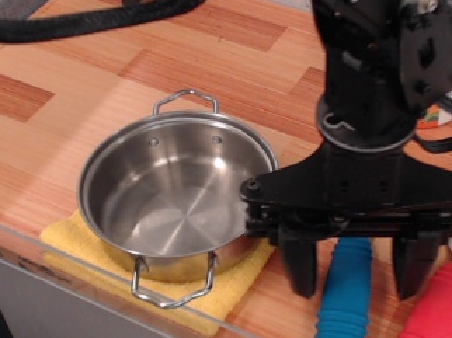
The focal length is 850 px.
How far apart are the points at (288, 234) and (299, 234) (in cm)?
0.5
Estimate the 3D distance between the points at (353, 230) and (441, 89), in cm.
8.8
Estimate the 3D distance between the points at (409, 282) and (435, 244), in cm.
3.1
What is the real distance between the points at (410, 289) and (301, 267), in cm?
5.5
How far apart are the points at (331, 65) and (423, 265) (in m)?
0.115
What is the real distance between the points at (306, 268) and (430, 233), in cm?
5.8
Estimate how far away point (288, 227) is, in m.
0.368
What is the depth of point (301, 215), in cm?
36.8
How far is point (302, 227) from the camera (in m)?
0.368
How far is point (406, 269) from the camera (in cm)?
38.3
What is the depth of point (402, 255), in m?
0.394
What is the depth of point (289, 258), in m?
0.376
